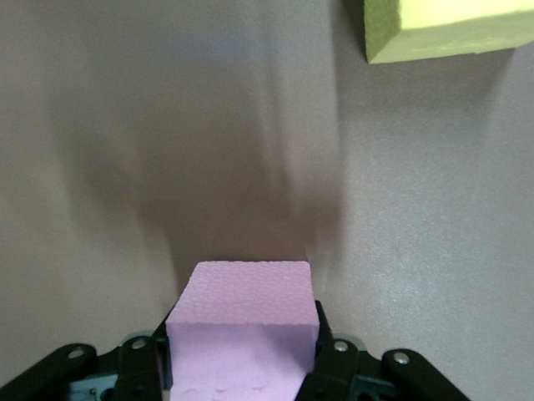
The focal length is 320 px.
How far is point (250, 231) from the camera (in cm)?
17.0
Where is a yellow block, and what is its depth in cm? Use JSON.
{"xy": [405, 29], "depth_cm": 8.9}
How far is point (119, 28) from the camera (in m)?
0.154
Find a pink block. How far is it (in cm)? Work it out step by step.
Location: (244, 321)
Endpoints: (168, 331), (317, 331)
Span in the image = 317 − 168 = 149 px
Actual span ≈ 5.5 cm
Distance from the camera = focal length × actual span / span in the image = 320 × 5.5 / 149 = 11.8 cm
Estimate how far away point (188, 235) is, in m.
0.175
